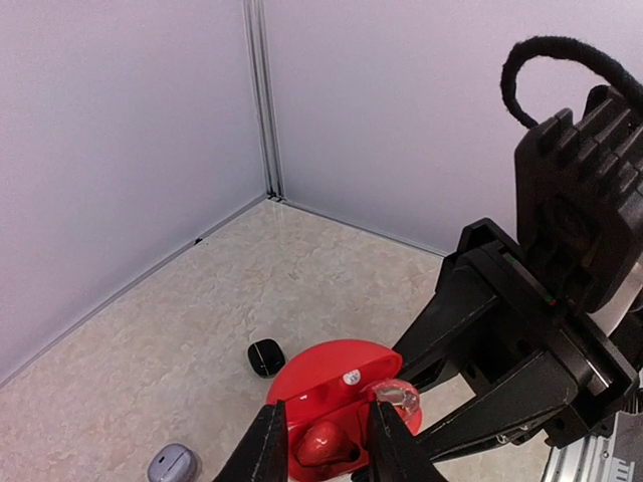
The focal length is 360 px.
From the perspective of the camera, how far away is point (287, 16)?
627 mm

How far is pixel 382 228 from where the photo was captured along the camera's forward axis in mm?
779

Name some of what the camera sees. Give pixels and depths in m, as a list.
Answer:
- grey case [173, 464]: 0.313 m
- black case [265, 355]: 0.445 m

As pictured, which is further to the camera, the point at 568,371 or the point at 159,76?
the point at 159,76

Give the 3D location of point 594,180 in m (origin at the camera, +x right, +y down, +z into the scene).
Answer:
(0.051, -0.012, 0.052)

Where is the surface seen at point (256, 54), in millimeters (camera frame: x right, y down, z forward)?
(-146, -413, 701)

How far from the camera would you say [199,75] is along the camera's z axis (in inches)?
24.46

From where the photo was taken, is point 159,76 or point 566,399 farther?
point 159,76

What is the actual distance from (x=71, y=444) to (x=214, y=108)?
657 mm

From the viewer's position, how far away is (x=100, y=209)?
543 mm

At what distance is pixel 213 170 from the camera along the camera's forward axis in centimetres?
73.4

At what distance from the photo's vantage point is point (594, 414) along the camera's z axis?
9.4cm

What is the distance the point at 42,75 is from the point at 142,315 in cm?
42.8

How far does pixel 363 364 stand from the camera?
0.321 feet

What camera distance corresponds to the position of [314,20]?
1.970ft

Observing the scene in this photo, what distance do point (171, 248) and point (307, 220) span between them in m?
0.30

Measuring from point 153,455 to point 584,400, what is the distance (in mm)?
439
